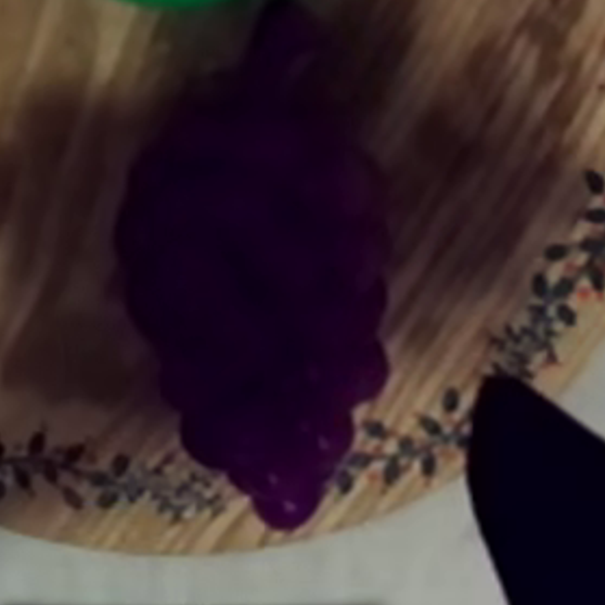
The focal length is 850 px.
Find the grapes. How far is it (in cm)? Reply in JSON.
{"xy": [256, 274], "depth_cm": 18.0}
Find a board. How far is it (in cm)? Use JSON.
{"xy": [521, 68], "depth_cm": 21.5}
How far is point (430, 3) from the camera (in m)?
0.213
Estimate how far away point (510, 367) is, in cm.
22.7
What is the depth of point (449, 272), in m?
0.225
